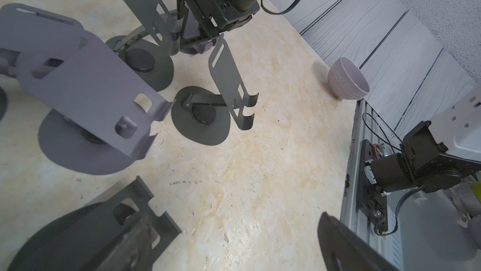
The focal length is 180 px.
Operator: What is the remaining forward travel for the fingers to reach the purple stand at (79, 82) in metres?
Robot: 0.052
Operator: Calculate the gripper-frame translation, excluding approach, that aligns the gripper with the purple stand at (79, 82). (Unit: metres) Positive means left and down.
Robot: 0.099, -0.055
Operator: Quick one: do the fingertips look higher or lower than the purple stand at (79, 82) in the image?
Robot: lower
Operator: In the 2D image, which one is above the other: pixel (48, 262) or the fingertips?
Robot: the fingertips
